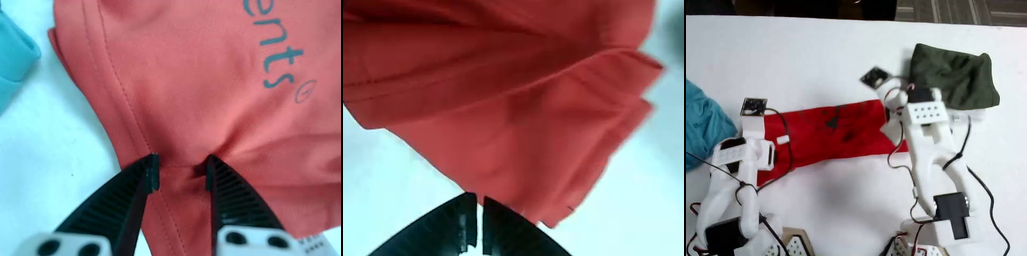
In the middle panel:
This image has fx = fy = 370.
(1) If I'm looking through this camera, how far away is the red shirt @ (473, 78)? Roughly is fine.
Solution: 16 cm
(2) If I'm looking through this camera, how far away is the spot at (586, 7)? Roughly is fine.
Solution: 16 cm
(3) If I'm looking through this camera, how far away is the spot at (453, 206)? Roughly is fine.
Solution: 13 cm
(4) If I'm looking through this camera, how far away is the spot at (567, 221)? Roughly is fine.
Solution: 20 cm
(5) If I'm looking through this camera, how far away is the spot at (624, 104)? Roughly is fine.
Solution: 17 cm
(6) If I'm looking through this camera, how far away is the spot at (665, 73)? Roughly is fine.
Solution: 18 cm
